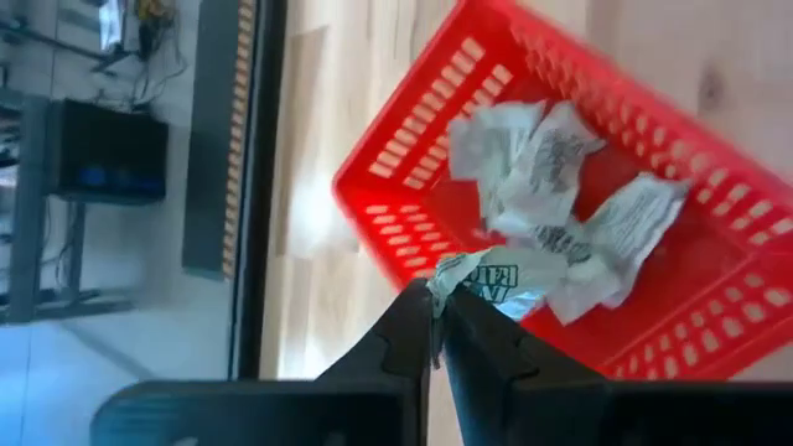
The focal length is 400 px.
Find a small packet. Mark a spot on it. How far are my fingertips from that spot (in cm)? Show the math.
Where the fingertips would meet: at (437, 296), depth ≈ 11.0 cm
Small packet: at (538, 191), depth ≈ 16.1 cm
Ahead = object depth − fingertip depth = 16.1 − 11.0 = 5.1 cm
Right of the fingertips ≈ 4.5 cm
Down from the fingertips ≈ -3.3 cm
Total distance = √(ahead² + right² + down²) = √(5.1² + 4.5² + (-3.3)²) = 7.6 cm
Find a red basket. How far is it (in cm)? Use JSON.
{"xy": [703, 320], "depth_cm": 13.6}
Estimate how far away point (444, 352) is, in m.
0.098
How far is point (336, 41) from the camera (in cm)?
28.4
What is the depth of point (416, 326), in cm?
7.7
